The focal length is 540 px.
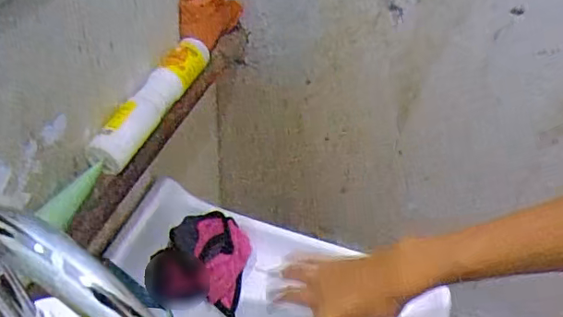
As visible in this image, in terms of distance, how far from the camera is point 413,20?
2.143 feet

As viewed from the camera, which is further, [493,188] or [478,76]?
[493,188]

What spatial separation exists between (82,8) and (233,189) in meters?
0.553

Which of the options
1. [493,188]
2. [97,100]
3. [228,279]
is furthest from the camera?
[493,188]

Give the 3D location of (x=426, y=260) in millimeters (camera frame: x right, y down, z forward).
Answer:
(124, 87, 460)

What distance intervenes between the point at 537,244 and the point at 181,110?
404 millimetres

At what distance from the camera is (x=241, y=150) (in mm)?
930

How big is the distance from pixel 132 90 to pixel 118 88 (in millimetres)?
19

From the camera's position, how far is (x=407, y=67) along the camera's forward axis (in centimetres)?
71.4

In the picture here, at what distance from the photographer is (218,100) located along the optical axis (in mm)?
872

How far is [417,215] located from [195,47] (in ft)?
1.463

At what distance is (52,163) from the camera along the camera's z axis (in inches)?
19.67

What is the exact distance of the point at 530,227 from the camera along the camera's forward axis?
0.422 metres

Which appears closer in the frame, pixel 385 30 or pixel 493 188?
pixel 385 30

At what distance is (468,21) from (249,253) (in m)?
0.385

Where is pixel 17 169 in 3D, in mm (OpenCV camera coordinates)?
(-226, 9, 461)

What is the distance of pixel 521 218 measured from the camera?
431mm

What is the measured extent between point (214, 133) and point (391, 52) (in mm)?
348

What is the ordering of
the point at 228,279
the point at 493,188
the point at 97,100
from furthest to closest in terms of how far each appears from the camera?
the point at 493,188 > the point at 228,279 > the point at 97,100

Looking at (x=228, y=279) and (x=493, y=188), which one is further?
(x=493, y=188)

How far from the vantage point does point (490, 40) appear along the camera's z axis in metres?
0.628

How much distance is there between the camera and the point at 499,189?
0.766 metres

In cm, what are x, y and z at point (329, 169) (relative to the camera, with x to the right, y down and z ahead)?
(8.1, 1.8, 89.8)
